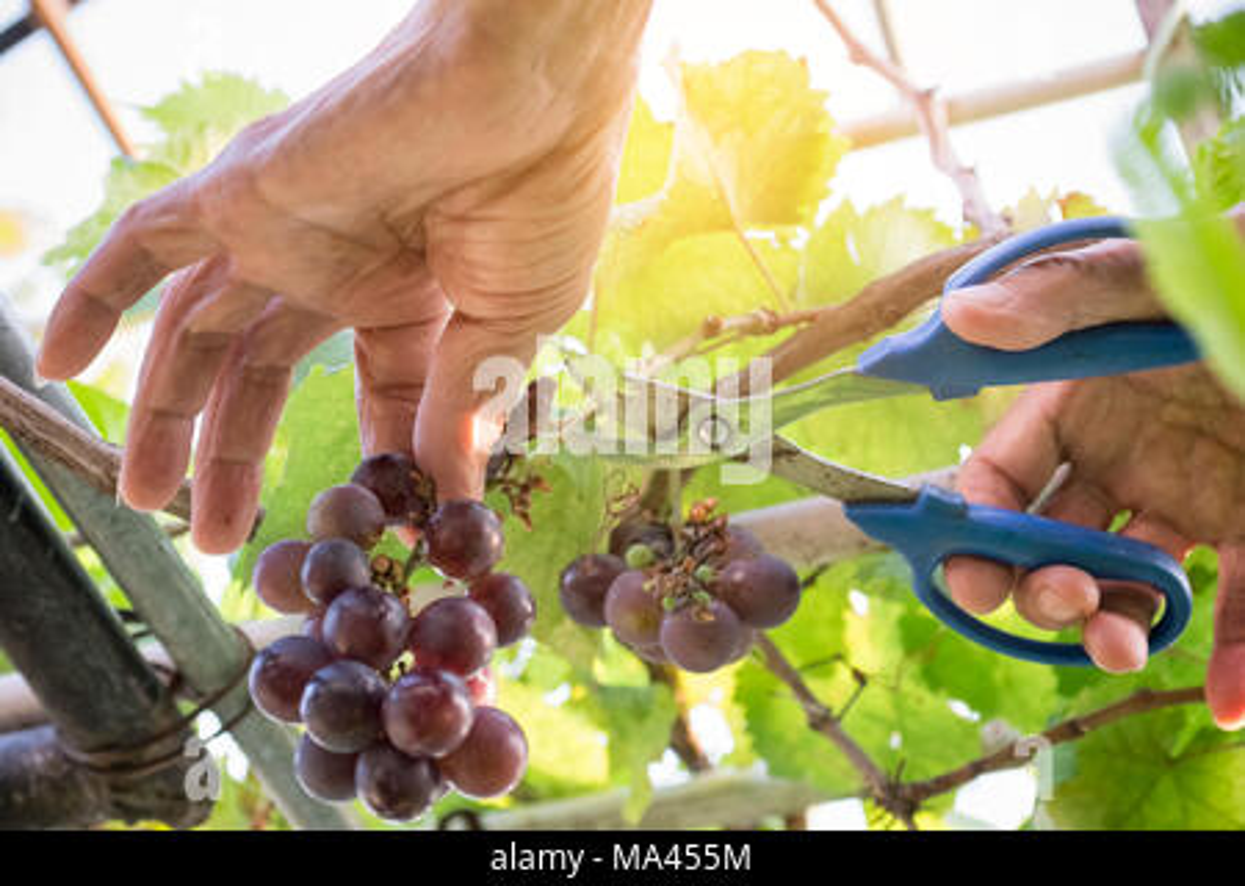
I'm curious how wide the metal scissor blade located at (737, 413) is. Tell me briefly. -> About 0.6 inches.
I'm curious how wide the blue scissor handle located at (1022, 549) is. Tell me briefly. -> About 1.6 inches.
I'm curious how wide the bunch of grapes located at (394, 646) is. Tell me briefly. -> About 2.9 inches.
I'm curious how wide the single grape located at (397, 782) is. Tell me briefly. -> About 0.9 inches.
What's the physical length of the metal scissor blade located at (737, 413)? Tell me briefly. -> Approximately 3.4 inches.
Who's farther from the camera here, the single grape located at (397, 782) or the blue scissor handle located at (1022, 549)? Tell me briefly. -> That would be the blue scissor handle.
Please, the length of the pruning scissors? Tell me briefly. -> Roughly 6.6 inches at its longest.
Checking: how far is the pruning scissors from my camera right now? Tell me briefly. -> That's 20.9 inches.
